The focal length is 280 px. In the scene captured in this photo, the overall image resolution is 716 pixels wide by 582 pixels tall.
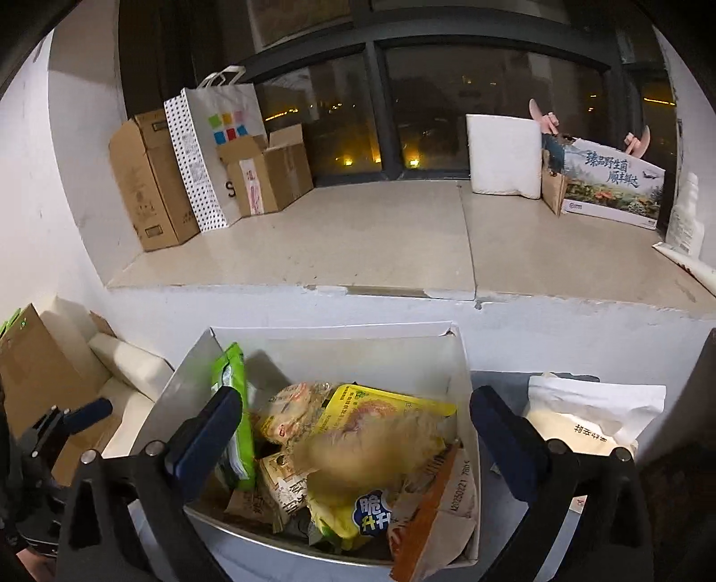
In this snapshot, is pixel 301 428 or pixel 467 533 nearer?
pixel 467 533

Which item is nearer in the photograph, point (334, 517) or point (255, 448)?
point (334, 517)

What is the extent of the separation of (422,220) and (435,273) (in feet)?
0.557

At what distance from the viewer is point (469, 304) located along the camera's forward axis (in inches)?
10.53

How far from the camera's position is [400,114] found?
1.977 feet

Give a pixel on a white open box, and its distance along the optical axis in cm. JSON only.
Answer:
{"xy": [466, 385], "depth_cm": 19.5}

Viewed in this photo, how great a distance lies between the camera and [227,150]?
53.8cm

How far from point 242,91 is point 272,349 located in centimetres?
77.4

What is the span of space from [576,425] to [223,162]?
0.811m

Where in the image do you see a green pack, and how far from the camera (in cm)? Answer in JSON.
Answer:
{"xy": [247, 440], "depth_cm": 22.1}

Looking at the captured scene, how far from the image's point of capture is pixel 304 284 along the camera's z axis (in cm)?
32.5

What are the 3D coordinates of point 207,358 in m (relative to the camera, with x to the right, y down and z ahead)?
(-0.176, 0.059, 0.298)

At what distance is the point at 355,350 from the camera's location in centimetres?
27.6

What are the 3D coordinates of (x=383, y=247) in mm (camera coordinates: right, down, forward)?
(42, -85, 370)

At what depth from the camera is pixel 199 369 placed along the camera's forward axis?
0.283 meters

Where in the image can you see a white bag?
(591,417)

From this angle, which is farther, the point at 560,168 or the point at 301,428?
the point at 560,168

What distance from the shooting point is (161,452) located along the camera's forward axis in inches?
2.45

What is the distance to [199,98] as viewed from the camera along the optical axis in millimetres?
446

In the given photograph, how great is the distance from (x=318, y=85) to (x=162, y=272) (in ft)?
2.157

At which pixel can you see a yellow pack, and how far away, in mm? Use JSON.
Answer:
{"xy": [381, 408], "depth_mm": 243}
